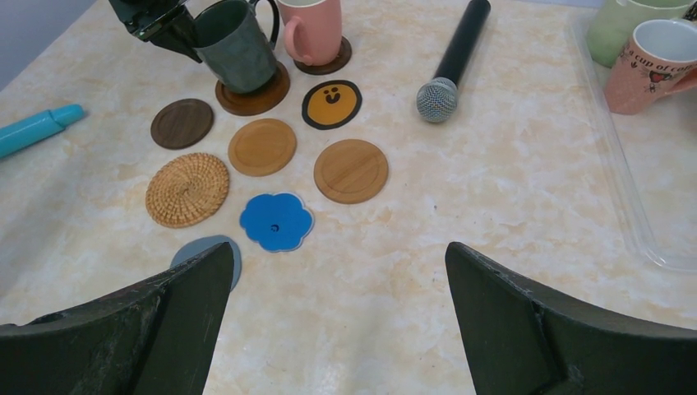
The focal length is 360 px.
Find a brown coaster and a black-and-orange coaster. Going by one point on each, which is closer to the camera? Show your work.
Brown coaster: pixel (190, 184), depth ≈ 44.7 cm
Black-and-orange coaster: pixel (332, 102), depth ≈ 49.3 cm
Compare the depths: 44.7 < 49.3
Closer to the camera: brown coaster
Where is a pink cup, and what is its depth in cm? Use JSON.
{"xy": [311, 16], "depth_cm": 44.1}
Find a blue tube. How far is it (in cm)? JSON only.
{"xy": [49, 123], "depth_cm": 50.1}
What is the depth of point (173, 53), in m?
0.586
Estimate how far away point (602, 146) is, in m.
0.418
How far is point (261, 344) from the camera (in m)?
0.350
